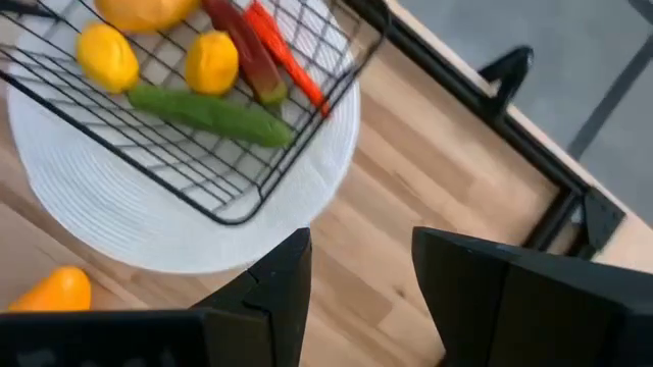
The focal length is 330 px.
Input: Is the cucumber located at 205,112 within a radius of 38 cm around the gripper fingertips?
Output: Yes
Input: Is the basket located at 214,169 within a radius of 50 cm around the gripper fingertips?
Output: Yes
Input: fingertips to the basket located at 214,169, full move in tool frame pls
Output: Left: 14.4 cm; down: 5.8 cm; forward: 25.6 cm
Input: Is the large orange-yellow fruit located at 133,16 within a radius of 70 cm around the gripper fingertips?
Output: Yes
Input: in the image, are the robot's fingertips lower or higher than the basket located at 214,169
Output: Lower
